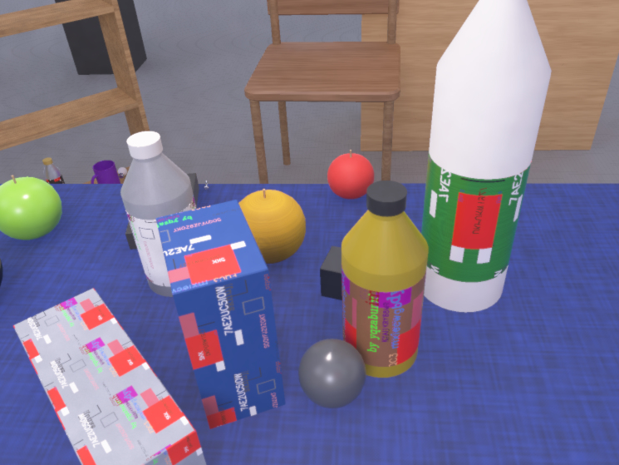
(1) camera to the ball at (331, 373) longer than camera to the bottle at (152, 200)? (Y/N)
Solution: N.
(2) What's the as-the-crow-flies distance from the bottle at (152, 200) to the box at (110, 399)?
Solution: About 18.9 cm.
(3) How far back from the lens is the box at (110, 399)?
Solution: About 40.4 cm.
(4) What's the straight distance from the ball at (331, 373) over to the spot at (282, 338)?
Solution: About 10.9 cm.
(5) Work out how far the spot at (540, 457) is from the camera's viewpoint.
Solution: About 42.3 cm.
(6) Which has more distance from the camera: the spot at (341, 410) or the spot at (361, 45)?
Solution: The spot at (361, 45).
